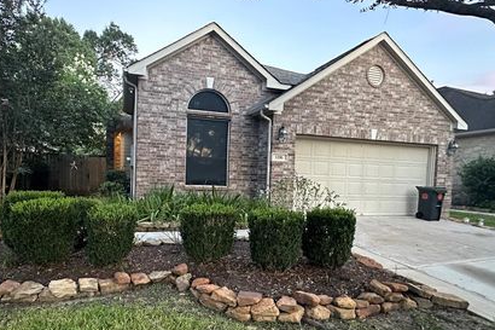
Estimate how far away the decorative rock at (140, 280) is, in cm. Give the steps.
Opposite edges: (131, 282), (150, 279)
Real size ≈ 22.3 cm
Size in pixels = sqrt((150 - 131)^2 + (282 - 279)^2) = 19 px
Focal length ≈ 330 px
Depth = focal length * real size / size in pixels = 330 * 22.3 / 19 = 387.3 cm
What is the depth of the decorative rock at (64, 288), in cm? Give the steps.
Opposite edges: (47, 288), (77, 288)
Real size ≈ 32.2 cm
Size in pixels = 77 - 47 = 30 px
Depth = focal length * real size / size in pixels = 330 * 32.2 / 30 = 354.2 cm
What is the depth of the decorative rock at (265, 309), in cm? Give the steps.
Opposite edges: (250, 310), (279, 311)
Real size ≈ 28.0 cm
Size in pixels = sqrt((279 - 250)^2 + (311 - 310)^2) = 29 px
Depth = focal length * real size / size in pixels = 330 * 28.0 / 29 = 318.6 cm
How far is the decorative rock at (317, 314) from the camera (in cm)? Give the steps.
Opposite edges: (305, 310), (330, 314)
Real size ≈ 25.7 cm
Size in pixels = sqrt((330 - 305)^2 + (314 - 310)^2) = 25 px
Depth = focal length * real size / size in pixels = 330 * 25.7 / 25 = 339.2 cm
